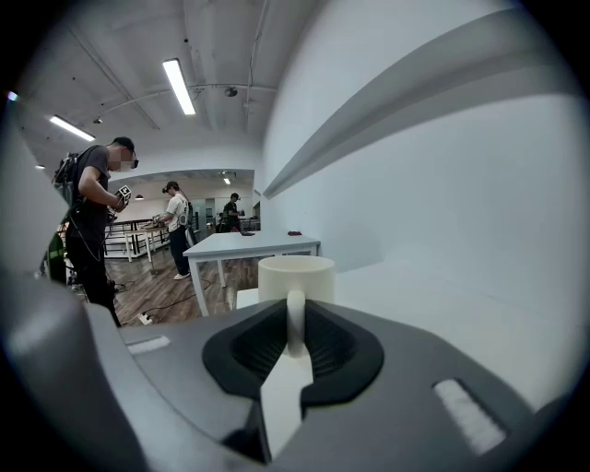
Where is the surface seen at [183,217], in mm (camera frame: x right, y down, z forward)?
(-1781, -252, 1807)

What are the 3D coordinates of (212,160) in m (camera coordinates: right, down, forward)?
(-2.083, -1.766, 2.850)

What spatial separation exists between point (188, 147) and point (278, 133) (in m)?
2.74

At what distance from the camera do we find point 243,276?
2.10 metres

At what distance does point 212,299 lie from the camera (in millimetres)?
1437

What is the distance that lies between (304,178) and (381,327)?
4.515 feet

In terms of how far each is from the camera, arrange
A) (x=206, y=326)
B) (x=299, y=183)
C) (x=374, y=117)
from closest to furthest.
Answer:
1. (x=206, y=326)
2. (x=374, y=117)
3. (x=299, y=183)

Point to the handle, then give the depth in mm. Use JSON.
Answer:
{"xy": [295, 319], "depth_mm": 100}

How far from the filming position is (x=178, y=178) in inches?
134.31

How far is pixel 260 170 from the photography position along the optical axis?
10.614 feet

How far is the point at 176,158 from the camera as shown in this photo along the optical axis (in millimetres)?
2512

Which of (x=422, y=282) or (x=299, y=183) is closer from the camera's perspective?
(x=422, y=282)

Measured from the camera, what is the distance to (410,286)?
34.0cm

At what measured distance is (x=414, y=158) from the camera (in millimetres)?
378

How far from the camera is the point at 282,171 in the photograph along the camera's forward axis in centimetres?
151.2

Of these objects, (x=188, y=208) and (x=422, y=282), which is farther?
(x=188, y=208)

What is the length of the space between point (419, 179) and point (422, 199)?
0.07 meters

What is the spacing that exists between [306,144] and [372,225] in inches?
28.17
